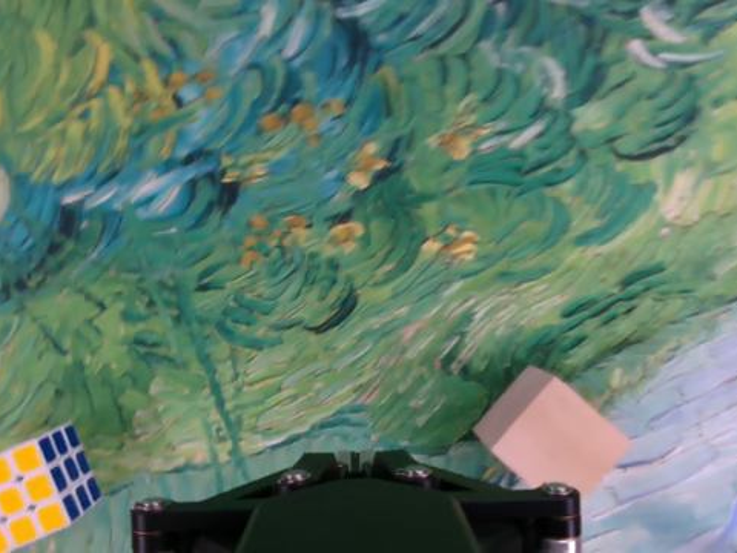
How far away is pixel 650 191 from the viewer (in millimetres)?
469

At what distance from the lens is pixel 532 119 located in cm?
46.7

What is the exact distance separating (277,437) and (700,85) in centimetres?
36.8

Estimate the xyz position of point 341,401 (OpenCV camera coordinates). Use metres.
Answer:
(-0.018, 0.084, 0.464)

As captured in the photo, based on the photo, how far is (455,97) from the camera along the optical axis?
46.5 cm

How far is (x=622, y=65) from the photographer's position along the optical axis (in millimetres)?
469

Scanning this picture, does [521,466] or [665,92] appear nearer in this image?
[521,466]

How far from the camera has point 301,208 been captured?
463 millimetres

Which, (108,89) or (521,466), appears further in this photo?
(108,89)

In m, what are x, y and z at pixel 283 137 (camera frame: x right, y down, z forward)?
(-0.057, -0.092, 0.462)

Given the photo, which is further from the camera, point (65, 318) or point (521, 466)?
point (65, 318)

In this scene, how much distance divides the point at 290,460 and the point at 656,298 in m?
0.268

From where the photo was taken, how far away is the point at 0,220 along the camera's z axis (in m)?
0.456

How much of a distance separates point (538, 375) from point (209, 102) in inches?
10.92

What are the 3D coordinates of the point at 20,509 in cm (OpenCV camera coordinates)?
(-20.3, 13.6, 40.3)

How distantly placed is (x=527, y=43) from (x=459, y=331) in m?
0.197

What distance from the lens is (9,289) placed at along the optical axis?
45.7 cm

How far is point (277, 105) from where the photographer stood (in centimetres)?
46.2

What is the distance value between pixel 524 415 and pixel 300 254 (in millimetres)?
177

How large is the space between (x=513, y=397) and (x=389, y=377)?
82 millimetres

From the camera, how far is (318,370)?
0.463m
